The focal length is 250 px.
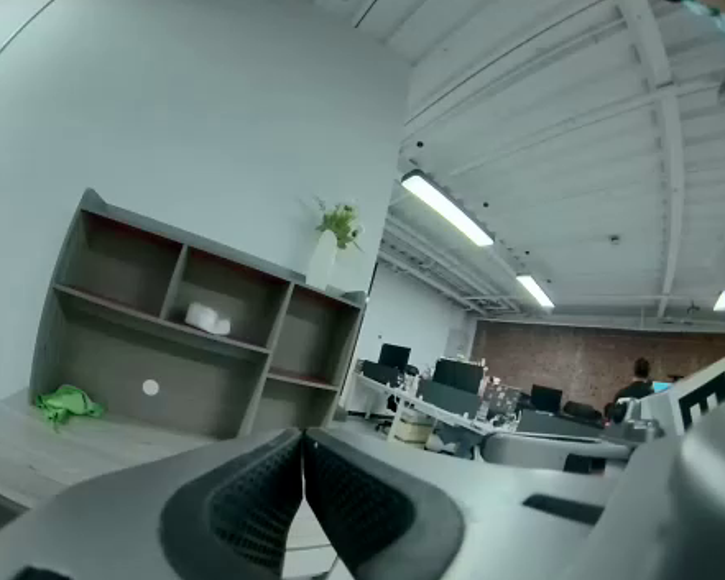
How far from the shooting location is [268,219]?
2.457 feet

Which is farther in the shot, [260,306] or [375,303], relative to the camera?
[375,303]

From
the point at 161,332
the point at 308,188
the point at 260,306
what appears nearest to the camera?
the point at 161,332

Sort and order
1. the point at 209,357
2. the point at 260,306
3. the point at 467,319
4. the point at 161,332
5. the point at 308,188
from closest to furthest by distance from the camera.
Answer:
the point at 161,332
the point at 209,357
the point at 260,306
the point at 308,188
the point at 467,319

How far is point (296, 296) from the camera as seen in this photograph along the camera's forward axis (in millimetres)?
796

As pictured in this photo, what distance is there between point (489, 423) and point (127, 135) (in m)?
3.120

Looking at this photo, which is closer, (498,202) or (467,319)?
(498,202)

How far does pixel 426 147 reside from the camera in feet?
6.464

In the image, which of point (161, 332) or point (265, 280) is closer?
point (161, 332)

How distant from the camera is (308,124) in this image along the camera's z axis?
0.851m

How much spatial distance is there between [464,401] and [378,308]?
69.39 inches

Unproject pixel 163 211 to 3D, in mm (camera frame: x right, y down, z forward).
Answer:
(-557, -246, 554)

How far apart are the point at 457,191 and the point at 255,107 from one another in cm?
216.1

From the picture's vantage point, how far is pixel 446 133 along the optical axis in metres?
1.781

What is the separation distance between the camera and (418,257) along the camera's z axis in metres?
3.766

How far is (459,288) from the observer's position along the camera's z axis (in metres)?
4.382

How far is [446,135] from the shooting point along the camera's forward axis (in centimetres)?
179.8

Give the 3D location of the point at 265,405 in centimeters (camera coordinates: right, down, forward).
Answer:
(-30.6, 38.1, 71.4)

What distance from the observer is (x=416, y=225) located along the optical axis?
307.9 centimetres

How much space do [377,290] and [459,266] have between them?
1.272 m

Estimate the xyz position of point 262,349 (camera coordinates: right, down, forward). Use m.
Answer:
(-0.259, 0.156, 0.597)

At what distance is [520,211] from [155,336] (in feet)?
9.997

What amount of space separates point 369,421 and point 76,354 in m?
3.536
